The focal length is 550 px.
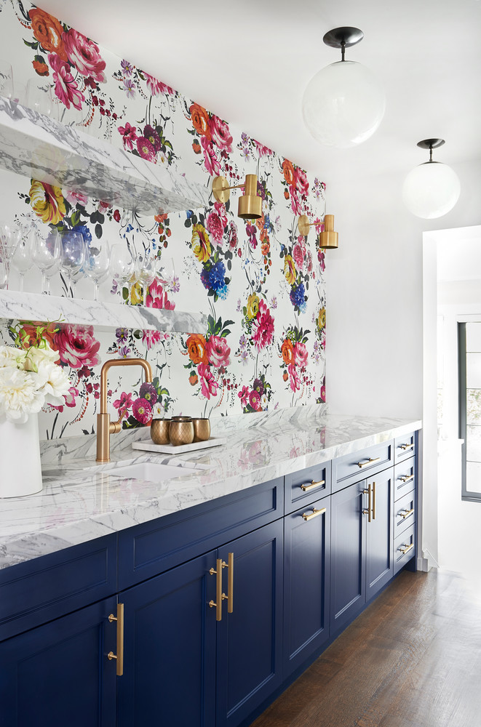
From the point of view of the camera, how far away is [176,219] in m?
2.49

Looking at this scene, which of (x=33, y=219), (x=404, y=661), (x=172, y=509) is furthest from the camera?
(x=404, y=661)

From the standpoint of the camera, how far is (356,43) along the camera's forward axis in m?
2.13

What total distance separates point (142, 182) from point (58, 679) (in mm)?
1486

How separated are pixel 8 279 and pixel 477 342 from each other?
4970mm

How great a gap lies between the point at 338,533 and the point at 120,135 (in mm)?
1922

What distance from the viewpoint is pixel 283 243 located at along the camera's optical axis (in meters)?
3.37

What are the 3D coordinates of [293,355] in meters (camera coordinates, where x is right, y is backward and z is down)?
(0.33, -3.46, -0.05)

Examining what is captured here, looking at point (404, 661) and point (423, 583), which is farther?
point (423, 583)

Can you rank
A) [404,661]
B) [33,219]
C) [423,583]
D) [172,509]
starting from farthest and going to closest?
[423,583], [404,661], [33,219], [172,509]

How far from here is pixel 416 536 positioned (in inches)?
136

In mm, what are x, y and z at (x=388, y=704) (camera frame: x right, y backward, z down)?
(554, -2076, 1281)

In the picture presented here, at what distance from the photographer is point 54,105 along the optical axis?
5.57 ft

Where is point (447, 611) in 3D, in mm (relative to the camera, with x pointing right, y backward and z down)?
(1071, -2871, 1288)

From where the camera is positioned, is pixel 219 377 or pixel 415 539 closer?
pixel 219 377

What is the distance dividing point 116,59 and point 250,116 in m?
0.80

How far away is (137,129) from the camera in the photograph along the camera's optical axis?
2.31 meters

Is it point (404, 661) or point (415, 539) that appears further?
point (415, 539)

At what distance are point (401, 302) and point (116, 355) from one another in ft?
6.97

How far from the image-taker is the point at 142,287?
2176 millimetres

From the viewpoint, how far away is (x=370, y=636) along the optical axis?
8.63 ft

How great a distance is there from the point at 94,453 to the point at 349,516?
48.5 inches

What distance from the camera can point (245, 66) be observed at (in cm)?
231
